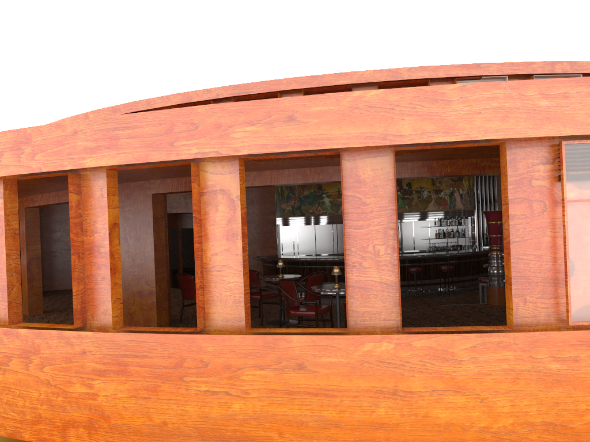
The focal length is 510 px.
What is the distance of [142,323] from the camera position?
25.2ft

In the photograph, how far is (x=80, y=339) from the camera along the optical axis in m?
4.60

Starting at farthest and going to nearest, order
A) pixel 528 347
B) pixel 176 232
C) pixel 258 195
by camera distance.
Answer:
pixel 176 232, pixel 258 195, pixel 528 347

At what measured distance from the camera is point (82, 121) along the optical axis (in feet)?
15.0

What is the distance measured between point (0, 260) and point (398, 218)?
12.5 metres

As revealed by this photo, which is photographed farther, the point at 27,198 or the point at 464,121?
the point at 27,198

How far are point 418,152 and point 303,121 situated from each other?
211 centimetres

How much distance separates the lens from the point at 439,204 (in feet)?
52.7

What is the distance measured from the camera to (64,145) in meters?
4.63

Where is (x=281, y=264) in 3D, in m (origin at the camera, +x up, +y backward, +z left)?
(-0.56, -7.83, 0.21)

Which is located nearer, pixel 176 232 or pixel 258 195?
pixel 258 195

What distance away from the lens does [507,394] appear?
3.85m

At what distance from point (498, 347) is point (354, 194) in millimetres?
1614

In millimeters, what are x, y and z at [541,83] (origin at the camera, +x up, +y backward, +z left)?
(1085, -3835, -1853)

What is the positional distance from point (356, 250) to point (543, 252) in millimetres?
1468

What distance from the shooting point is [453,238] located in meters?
16.3

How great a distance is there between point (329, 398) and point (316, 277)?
341 centimetres

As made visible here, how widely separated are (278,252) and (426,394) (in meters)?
12.4

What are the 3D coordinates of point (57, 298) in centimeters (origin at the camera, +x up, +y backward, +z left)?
(-169, -1228, 570)

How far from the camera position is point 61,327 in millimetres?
4760

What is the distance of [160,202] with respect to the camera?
7.72 m

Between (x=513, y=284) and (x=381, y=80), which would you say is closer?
(x=513, y=284)

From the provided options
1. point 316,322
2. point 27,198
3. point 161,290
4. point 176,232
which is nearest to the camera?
point 316,322
